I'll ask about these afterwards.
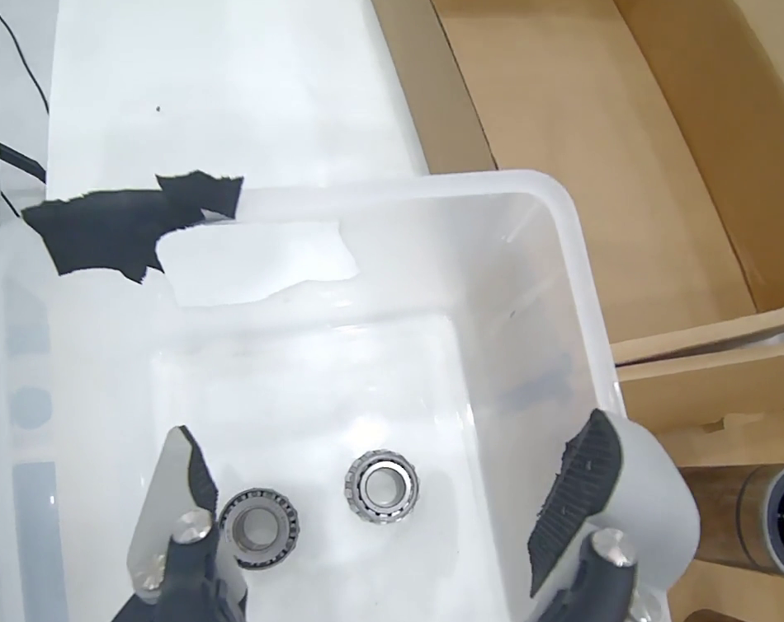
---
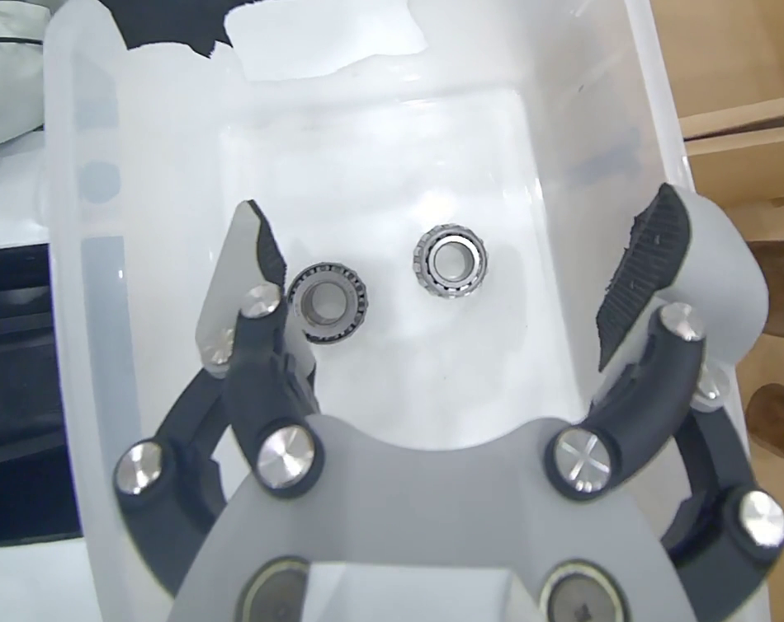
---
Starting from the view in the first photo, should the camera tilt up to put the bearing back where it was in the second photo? no
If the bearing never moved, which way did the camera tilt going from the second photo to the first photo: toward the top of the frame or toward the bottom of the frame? toward the top of the frame
